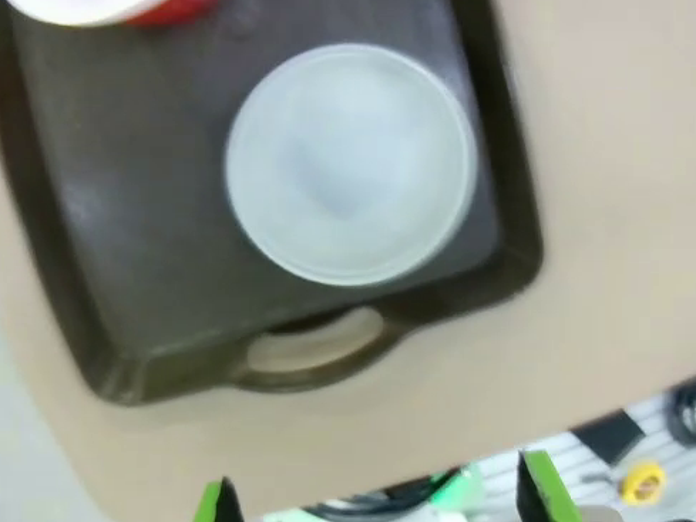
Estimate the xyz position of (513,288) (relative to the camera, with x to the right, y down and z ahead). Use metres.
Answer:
(0.096, 0.015, 0.291)

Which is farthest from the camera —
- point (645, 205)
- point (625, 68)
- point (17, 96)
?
point (645, 205)

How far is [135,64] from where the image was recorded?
0.262 m

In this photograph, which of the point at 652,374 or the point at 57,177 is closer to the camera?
the point at 57,177

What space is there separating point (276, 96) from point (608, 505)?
62.7 centimetres

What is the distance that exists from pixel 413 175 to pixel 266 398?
0.555 ft

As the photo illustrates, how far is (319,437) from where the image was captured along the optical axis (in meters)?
0.333

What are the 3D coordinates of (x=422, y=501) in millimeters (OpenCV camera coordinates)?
(75, 243, 480)

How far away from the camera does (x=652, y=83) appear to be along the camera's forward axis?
283mm

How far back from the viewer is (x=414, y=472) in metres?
0.348

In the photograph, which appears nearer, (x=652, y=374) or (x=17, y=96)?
(x=17, y=96)

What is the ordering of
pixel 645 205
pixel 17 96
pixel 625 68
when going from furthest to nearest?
1. pixel 645 205
2. pixel 625 68
3. pixel 17 96

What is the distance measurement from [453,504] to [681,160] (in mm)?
423

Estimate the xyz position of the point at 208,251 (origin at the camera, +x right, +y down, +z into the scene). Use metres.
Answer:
(-0.081, -0.006, 0.293)

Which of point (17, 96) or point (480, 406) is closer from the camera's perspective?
point (17, 96)

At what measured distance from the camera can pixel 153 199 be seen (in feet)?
0.927

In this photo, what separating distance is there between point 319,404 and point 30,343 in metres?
0.202

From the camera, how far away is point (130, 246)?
28.9cm

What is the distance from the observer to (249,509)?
1.139 feet

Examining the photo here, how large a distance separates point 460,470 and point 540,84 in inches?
15.63

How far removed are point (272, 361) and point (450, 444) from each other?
142mm

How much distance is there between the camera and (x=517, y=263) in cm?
29.5

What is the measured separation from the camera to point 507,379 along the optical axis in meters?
0.332
